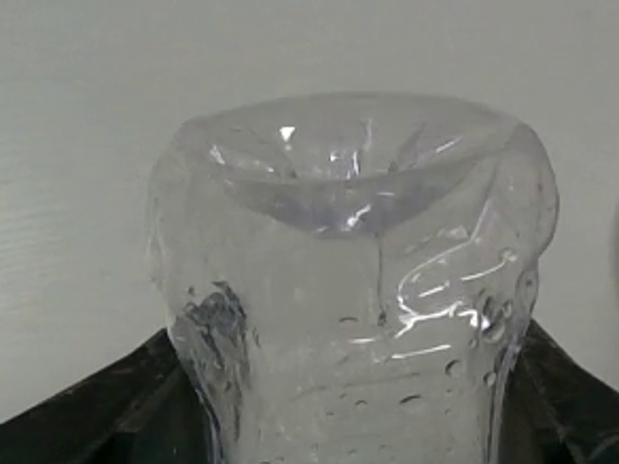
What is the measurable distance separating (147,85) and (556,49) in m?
0.32

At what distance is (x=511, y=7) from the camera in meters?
0.55

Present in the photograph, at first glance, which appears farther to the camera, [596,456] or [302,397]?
[302,397]

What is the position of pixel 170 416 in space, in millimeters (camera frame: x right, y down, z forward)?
(-16, 22, 102)

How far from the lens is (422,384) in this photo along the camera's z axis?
0.15 m

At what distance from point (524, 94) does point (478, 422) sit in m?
0.42

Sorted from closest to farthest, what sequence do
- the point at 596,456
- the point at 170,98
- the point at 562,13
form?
the point at 596,456 < the point at 170,98 < the point at 562,13

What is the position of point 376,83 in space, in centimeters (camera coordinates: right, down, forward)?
(3.8, -8.3, 46.2)

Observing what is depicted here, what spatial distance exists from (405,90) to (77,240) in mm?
213

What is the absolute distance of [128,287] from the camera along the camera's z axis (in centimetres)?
35.5

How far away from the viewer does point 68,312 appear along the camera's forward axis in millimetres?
339

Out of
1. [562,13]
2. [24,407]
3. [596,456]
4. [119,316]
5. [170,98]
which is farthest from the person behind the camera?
[562,13]

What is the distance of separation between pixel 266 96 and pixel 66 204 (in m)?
0.12

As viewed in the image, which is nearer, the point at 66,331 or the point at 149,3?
the point at 66,331

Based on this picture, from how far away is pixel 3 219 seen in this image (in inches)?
13.10

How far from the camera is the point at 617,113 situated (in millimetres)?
595

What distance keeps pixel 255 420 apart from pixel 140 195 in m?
0.23

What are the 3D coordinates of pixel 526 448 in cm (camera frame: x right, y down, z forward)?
(2.4, 2.4, 9.1)

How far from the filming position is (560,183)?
0.54 m

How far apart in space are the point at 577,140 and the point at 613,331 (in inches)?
5.20

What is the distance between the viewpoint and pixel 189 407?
11.0 centimetres

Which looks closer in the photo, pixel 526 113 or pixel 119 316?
pixel 119 316

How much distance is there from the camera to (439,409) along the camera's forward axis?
153mm
